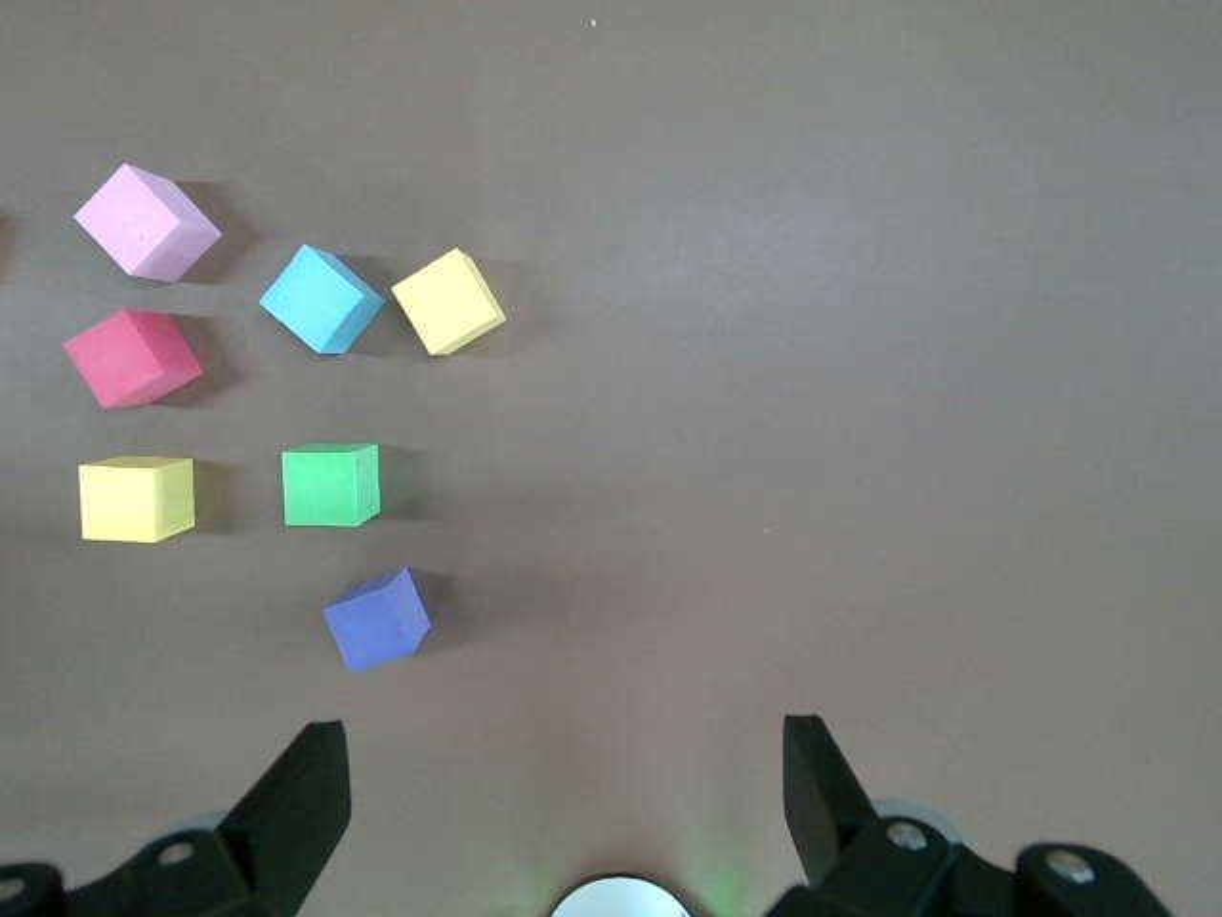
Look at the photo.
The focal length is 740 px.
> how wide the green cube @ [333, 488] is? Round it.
Looks like 0.08 m.
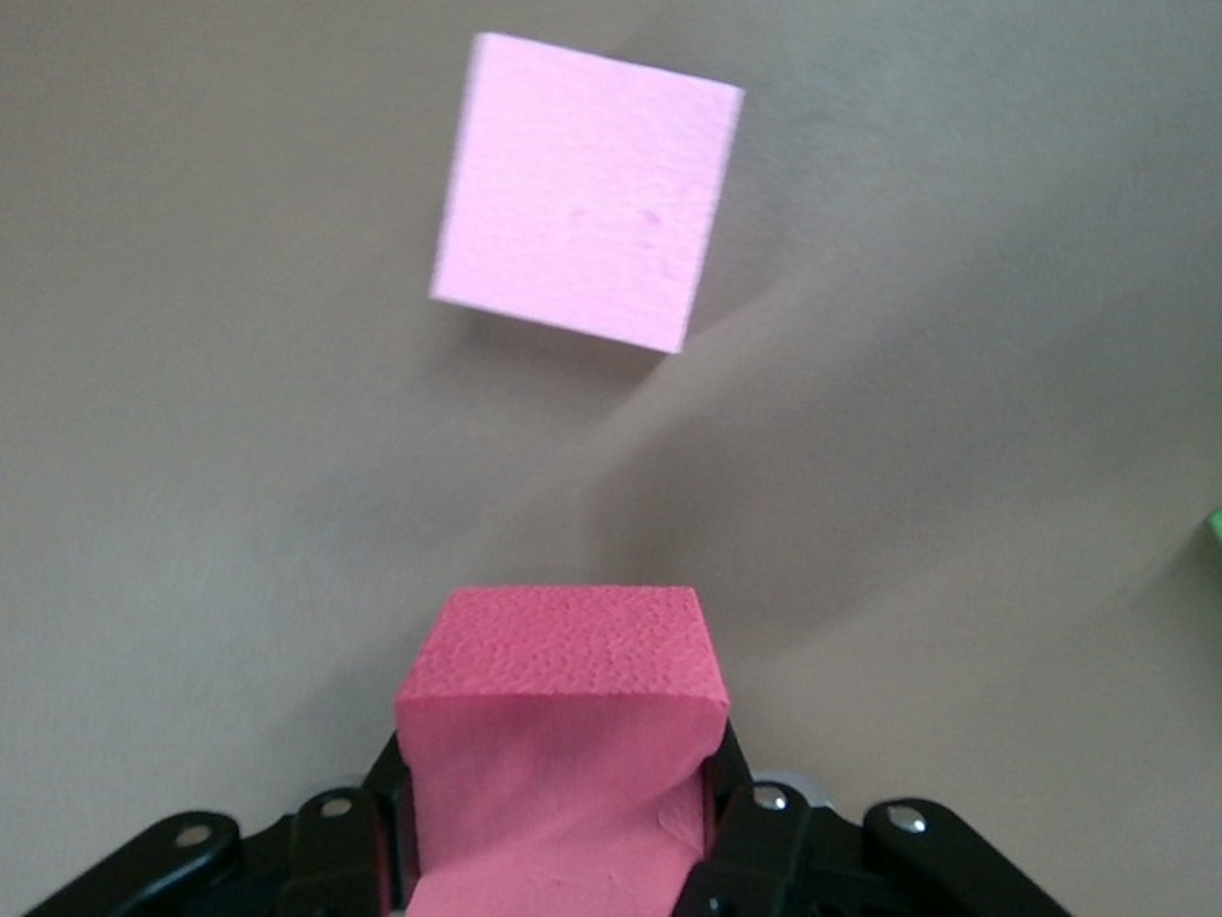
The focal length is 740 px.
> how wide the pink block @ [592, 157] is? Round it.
Looks like 0.06 m.
